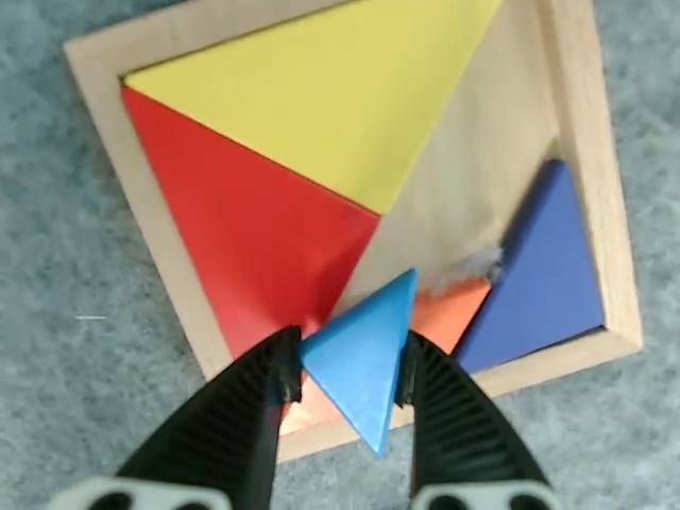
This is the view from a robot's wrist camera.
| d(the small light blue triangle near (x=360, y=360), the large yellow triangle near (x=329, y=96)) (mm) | 63 |
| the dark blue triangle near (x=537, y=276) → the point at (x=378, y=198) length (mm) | 49 |
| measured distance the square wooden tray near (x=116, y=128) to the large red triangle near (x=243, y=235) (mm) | 38 |
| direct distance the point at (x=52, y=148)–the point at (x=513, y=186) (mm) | 119 |
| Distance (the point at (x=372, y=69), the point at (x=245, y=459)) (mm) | 87 |
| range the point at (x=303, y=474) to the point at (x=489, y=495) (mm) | 89 |
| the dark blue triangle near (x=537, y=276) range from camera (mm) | 130 |
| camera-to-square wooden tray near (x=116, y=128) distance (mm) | 111 |
